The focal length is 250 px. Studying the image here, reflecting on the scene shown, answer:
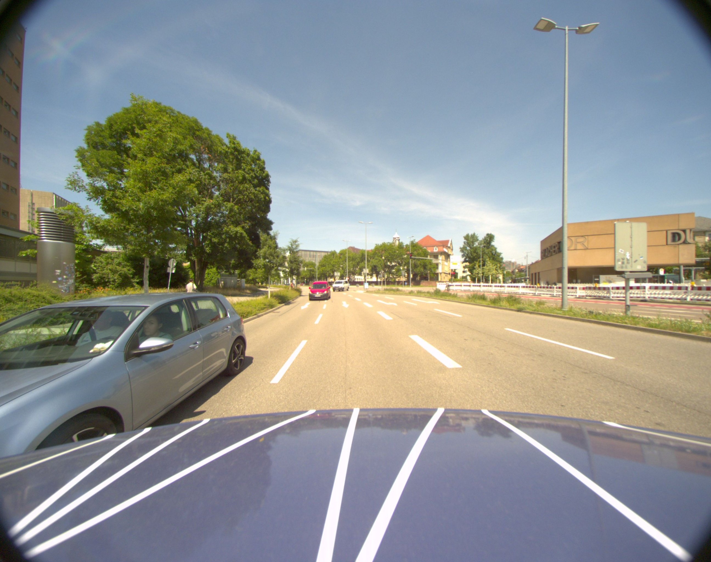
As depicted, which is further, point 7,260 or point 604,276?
point 604,276

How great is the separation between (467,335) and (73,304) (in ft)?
47.4

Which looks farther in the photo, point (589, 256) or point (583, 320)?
point (589, 256)

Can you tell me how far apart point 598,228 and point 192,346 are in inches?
1406

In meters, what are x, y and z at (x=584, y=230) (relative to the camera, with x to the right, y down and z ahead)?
(23.85, -5.55, 26.17)

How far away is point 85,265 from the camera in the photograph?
13346mm

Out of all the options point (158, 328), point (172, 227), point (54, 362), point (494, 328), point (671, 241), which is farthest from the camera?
point (671, 241)

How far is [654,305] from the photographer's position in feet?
49.9

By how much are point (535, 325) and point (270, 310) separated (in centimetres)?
1335

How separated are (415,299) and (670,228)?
25.1 m

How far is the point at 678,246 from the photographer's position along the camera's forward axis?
2317cm

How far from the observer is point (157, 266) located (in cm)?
3059

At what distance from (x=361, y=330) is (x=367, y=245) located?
1465 inches

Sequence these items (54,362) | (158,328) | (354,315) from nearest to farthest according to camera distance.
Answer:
(54,362), (158,328), (354,315)

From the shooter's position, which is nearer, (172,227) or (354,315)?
(172,227)

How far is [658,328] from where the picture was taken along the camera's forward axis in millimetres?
6949

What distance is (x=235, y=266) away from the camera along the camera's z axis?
30.7 m

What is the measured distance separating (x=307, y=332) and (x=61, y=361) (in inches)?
237

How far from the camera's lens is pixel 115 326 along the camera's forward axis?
2.61m

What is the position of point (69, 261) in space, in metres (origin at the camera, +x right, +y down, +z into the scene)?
(-11.32, -0.88, 9.84)

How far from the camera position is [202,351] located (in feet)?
11.2

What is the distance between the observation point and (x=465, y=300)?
1918cm

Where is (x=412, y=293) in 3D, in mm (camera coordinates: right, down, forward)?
(6137, 1096, 27580)
